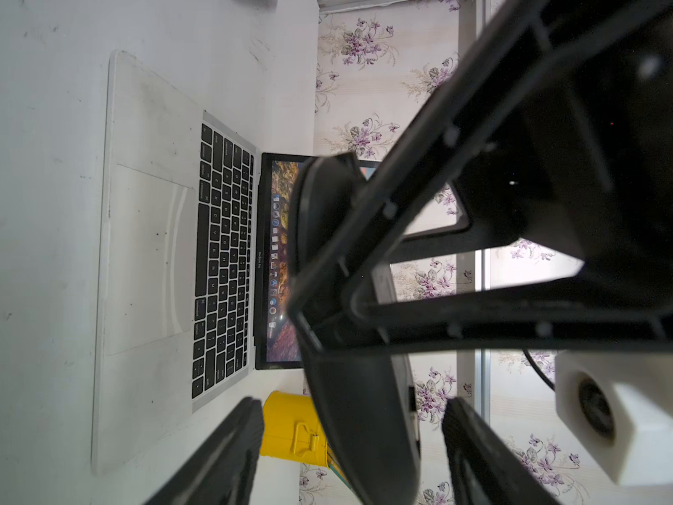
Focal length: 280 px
Q1. Is the surface at (221, 237) further away from the camera than the surface at (128, 399)? True or false?
A1. True.

Q2. At what distance from the camera does the surface at (428, 59) appear? I need it in mm.
A2. Around 681 mm.

Q3. Taking depth into account, what's the distance between the surface at (221, 237) and the surface at (128, 399)? I need it in mm.
A3. Around 171 mm.

Q4. Check whether the distance from the camera to the surface at (388, 68) exceeds 400 mm. True or false?
A4. True.

